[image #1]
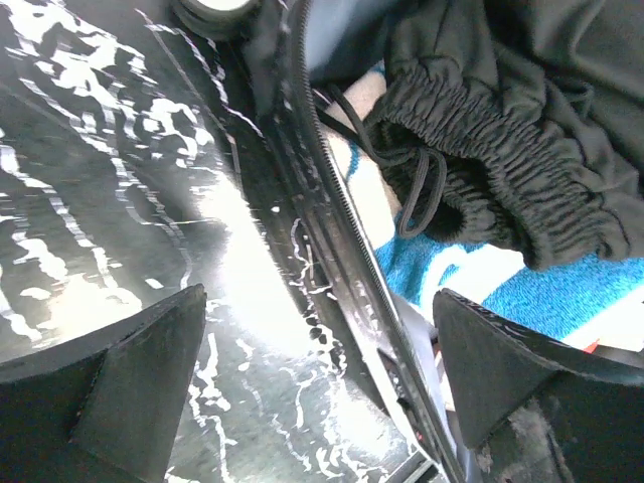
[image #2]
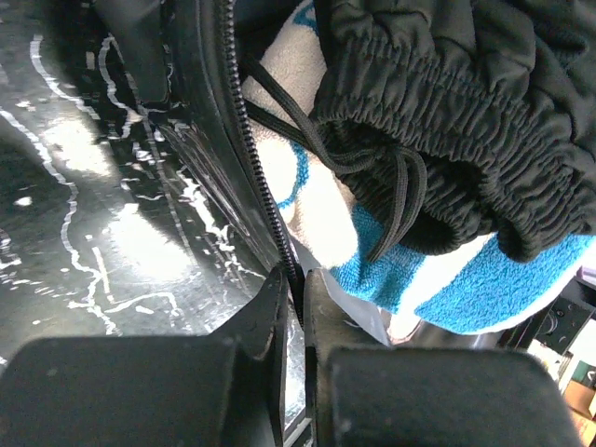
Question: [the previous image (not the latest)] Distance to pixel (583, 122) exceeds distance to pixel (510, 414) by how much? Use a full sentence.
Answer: The offset in depth of pixel (583, 122) relative to pixel (510, 414) is 11 centimetres.

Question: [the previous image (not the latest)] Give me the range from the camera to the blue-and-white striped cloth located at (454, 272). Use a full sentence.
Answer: Relative to the camera, the blue-and-white striped cloth located at (454, 272) sits at a depth of 23 centimetres.

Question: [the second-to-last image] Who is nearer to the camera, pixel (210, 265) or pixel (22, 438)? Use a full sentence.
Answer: The nearer to the camera, of pixel (210, 265) and pixel (22, 438), is pixel (22, 438).

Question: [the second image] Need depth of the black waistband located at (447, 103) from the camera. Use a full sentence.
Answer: The distance from the camera to the black waistband located at (447, 103) is 15 centimetres.

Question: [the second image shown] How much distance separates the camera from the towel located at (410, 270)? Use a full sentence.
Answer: In camera coordinates, the towel located at (410, 270) has a depth of 21 centimetres.

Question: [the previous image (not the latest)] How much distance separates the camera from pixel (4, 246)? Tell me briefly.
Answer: The distance from the camera to pixel (4, 246) is 24 centimetres.

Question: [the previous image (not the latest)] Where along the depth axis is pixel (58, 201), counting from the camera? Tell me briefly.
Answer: Pixel (58, 201) appears at a camera distance of 24 centimetres.

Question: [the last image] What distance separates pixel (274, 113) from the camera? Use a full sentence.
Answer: From where the picture was taken, pixel (274, 113) is about 17 centimetres away.

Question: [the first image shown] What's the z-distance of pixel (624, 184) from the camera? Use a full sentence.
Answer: Seen from the camera, pixel (624, 184) lies at a depth of 20 centimetres.

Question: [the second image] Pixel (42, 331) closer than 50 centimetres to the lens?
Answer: Yes

